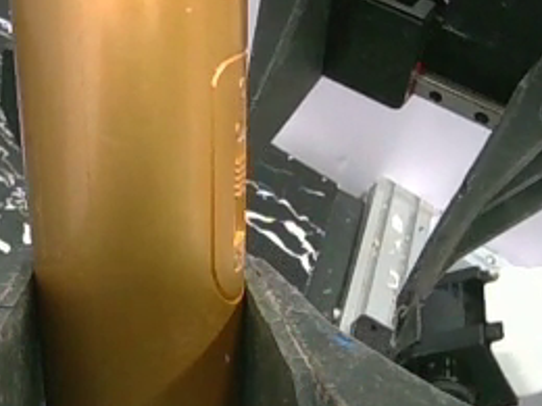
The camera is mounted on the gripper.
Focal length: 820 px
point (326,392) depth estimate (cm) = 9
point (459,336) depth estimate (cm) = 52
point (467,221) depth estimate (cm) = 28
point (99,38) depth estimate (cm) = 10
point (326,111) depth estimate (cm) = 80
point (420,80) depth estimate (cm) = 34
